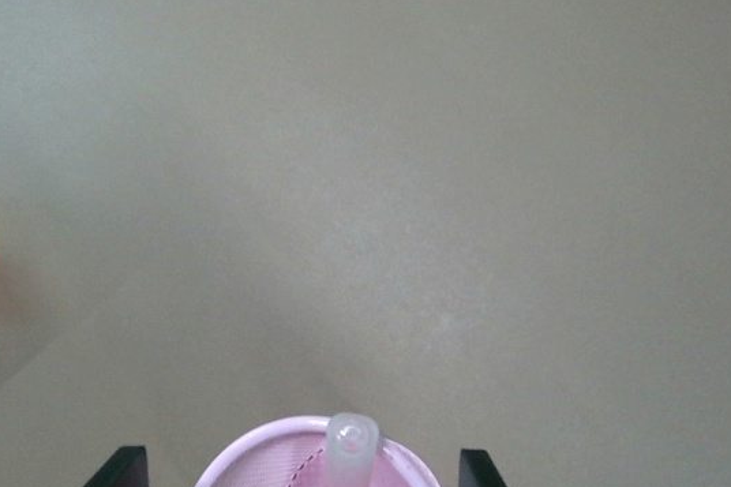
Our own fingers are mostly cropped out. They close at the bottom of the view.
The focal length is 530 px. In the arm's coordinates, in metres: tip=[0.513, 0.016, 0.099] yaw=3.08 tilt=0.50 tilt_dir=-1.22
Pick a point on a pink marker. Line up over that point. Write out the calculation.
Pink marker: pixel (353, 433)
Going straight down, the gripper lands at: (362, 481)
Gap right in the image ≈ 0.018 m
Gap up in the image ≈ 0.013 m
Image right, in the arm's axes = (cos(yaw), sin(yaw)) = (cos(3.08), sin(3.08)) = (-0.998, 0.062)
Image up, in the arm's axes = (-sin(yaw), cos(yaw)) = (-0.062, -0.998)
Move = gap right × image right + gap up × image up = 0.018 × (-0.998, 0.062) + 0.013 × (-0.062, -0.998) = (-0.019, -0.012) m
Goal = tip + move = (0.513, 0.016) + (-0.019, -0.012) = (0.494, 0.004) m
Length of the move = √((-0.019)² + (-0.012)²) = 0.022 m
Lined up before the move (within 0.02 m)? 0.022 ≥ 0.02, so no
